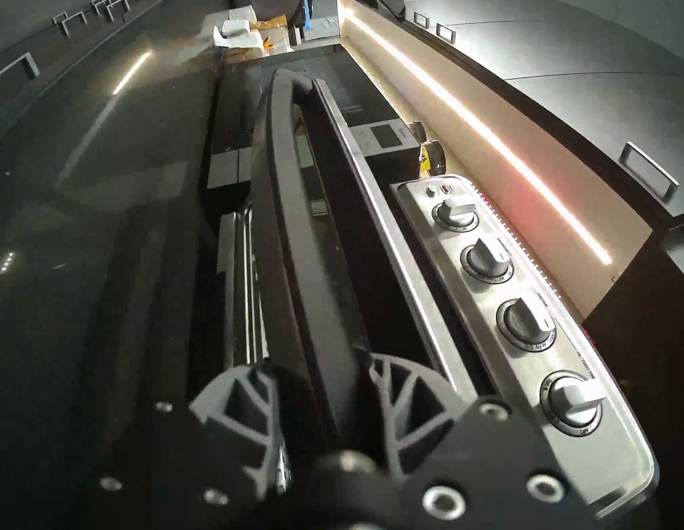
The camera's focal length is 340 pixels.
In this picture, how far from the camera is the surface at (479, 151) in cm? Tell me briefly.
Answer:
Roughly 91.0 centimeters from the viewpoint.
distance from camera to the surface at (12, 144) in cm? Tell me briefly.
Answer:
Close to 12.4 centimeters.
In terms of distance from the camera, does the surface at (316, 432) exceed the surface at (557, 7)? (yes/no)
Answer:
no
